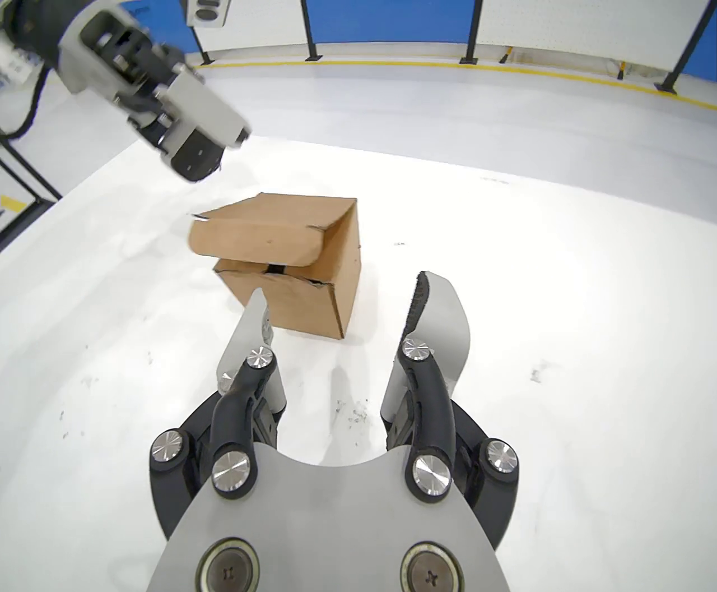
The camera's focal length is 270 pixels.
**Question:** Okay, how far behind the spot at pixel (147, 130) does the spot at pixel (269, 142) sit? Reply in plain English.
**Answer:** The depth of the spot at pixel (269, 142) exceeds that of the spot at pixel (147, 130) by 21.6cm.

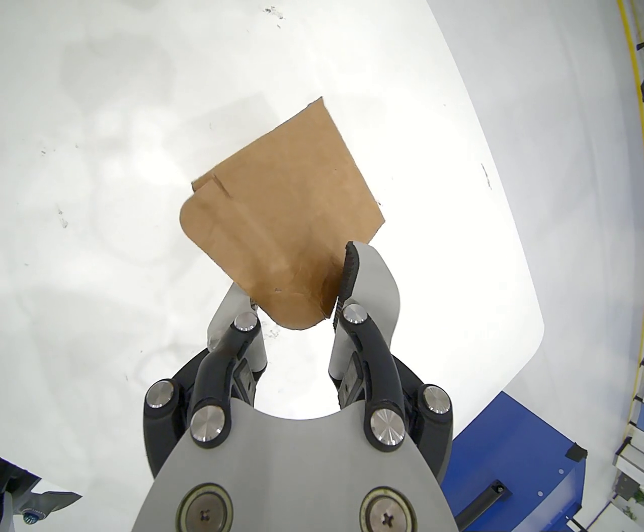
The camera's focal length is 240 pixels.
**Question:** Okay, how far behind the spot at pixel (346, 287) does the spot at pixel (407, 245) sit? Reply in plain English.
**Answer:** The depth of the spot at pixel (407, 245) exceeds that of the spot at pixel (346, 287) by 17.2cm.

